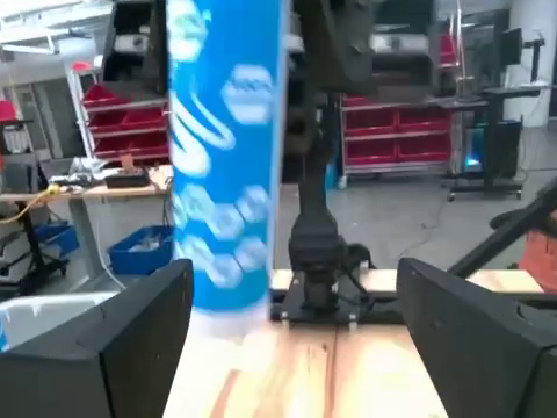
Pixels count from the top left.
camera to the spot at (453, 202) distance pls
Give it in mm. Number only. 3636
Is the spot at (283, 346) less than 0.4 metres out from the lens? no
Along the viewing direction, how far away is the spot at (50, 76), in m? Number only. 4.628
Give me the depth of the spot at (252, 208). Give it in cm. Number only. 15.4
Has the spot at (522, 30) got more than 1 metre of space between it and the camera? yes
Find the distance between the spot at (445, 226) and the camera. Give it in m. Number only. 3.106
